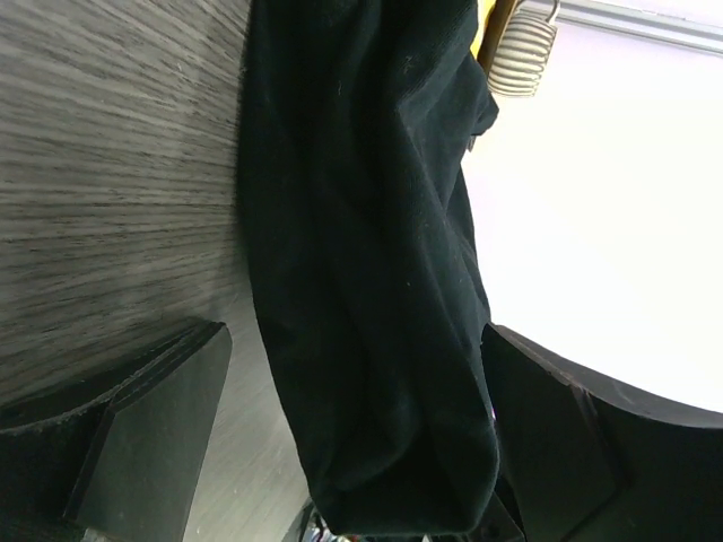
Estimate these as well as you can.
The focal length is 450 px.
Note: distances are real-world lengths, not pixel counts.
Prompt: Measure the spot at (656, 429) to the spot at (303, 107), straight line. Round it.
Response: About 0.12 meters apart.

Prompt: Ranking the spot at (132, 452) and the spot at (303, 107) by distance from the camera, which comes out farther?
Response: The spot at (303, 107) sits farther back.

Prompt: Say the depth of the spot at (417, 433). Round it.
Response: 0.14 meters or so.

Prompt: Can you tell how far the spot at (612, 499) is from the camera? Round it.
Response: Approximately 0.07 meters.

